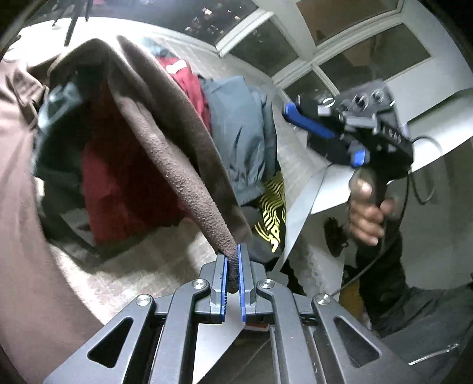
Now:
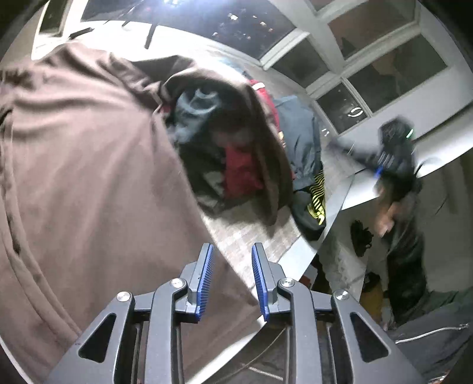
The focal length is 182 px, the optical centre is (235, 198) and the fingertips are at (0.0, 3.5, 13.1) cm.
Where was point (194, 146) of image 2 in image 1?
[48, 173]
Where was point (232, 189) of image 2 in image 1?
[100, 231]
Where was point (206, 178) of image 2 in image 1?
[65, 219]
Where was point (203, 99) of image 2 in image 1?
[55, 103]
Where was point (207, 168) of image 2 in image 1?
[67, 205]
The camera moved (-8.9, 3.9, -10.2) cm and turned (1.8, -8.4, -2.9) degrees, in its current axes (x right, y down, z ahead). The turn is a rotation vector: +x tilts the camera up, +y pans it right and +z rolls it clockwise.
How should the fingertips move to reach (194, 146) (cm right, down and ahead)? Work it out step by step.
Match in image 1: (48, 173)
Lens distortion: too large to triangulate
Depth by eye ≈ 20.9 cm
Right of the camera ≈ -5.0 cm
Down from the camera ≈ -6.3 cm
From the fingertips = (right, down, depth) - fingertips = (-5.0, -6.3, 20.9) - (0.0, 3.5, 13.1) = (-5.0, -9.8, 7.8) cm
Between the fingers? no
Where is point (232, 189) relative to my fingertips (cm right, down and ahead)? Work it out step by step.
Match in image 1: (100, 231)
Lens distortion: too large to triangulate
Depth by eye ≈ 23.4 cm
Right of the camera = (x - centre x) · depth / focal length = (232 - 235) · 23.4 / 182 = -0.4 cm
Down from the camera = (y - centre y) · depth / focal length = (189 - 198) · 23.4 / 182 = -1.2 cm
From the fingertips = (right, down, depth) - fingertips = (-0.4, -1.2, 23.4) - (0.0, 3.5, 13.1) = (-0.4, -4.7, 10.3) cm
Between the fingers? no
